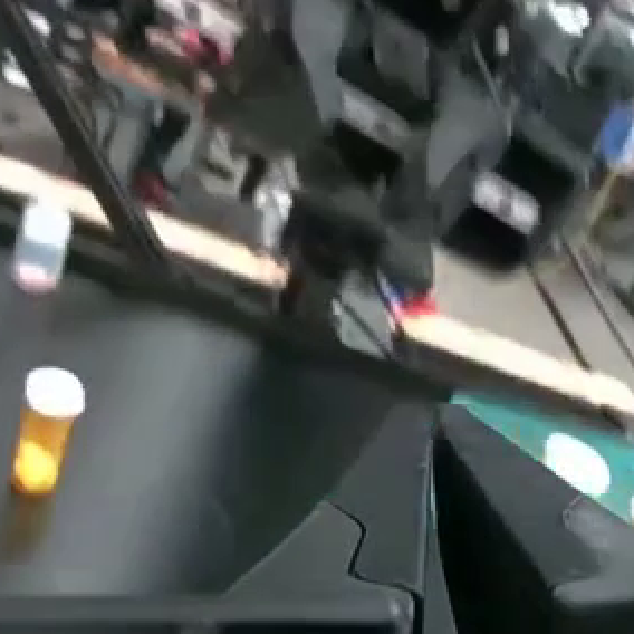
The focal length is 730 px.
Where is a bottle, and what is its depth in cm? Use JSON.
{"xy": [43, 242], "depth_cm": 54.8}
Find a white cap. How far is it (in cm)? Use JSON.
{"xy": [52, 387], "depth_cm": 36.5}
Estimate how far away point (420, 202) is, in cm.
22.3
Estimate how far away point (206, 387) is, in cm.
53.2
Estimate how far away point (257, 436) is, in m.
0.502
